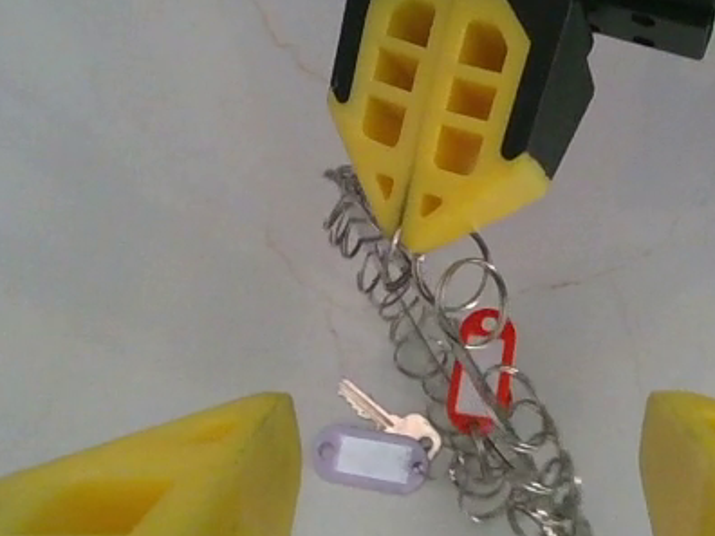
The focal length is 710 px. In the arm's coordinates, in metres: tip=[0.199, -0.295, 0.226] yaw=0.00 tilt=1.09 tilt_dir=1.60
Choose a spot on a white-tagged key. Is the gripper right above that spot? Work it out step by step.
White-tagged key: at (369, 459)
Where the gripper would land: below the image
Offset right in the image ≈ -0.054 m
Offset up in the image ≈ 0.049 m
Image right, in the arm's axes = (cos(yaw), sin(yaw)) = (cos(0.00), sin(0.00)) = (1.000, 0.000)
Image up, in the arm's axes = (-sin(yaw), cos(yaw)) = (0.000, 1.000)
Move = offset right * image right + offset up * image up = -0.054 * (1.000, 0.000) + 0.049 * (0.000, 1.000) = (-0.054, 0.049) m
Target = tip + move = (0.199, -0.295) + (-0.054, 0.049) = (0.145, -0.246) m
Distance to move = sqrt((-0.054)^2 + 0.049^2) = 0.073 m
Lined up (within 0.02 m)? 0.073 >= 0.02, so no
